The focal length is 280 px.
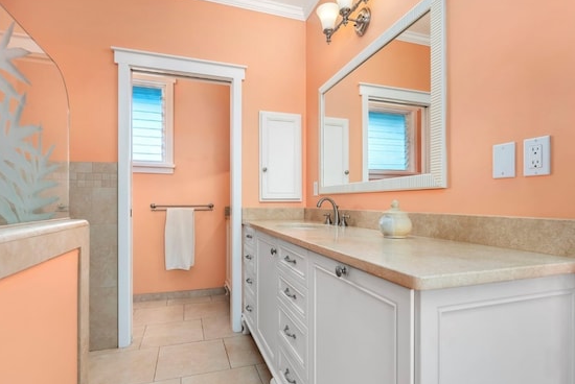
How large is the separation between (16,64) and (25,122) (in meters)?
0.18

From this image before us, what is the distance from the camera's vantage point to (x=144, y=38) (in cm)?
215

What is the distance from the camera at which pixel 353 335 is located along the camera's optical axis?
780mm

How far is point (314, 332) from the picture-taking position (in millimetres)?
1009

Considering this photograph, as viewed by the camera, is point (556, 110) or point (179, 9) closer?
point (556, 110)

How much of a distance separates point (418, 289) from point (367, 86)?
142 centimetres

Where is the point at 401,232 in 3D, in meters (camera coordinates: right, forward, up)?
(0.47, 1.17, -0.17)

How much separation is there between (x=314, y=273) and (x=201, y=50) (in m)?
2.04

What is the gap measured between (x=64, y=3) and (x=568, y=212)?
2.95 m

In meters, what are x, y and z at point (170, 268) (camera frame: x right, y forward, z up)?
(-1.18, 2.83, -0.78)

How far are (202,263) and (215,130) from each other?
144cm

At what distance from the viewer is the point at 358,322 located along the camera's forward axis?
2.51ft

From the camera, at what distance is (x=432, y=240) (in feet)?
3.78

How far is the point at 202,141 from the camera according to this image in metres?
3.05

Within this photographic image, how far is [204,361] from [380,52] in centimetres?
212

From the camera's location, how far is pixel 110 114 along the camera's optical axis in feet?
6.70

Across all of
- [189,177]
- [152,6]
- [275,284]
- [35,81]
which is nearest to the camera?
[35,81]

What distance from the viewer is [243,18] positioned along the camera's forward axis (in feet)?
7.90

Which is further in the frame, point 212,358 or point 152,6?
point 152,6

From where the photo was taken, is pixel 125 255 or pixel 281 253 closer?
pixel 281 253

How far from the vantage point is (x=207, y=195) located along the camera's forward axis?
3061 mm

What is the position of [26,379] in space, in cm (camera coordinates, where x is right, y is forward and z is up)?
(-68, 71, -49)

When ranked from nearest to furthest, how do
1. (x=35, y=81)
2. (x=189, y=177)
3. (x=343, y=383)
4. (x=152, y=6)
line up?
1. (x=343, y=383)
2. (x=35, y=81)
3. (x=152, y=6)
4. (x=189, y=177)
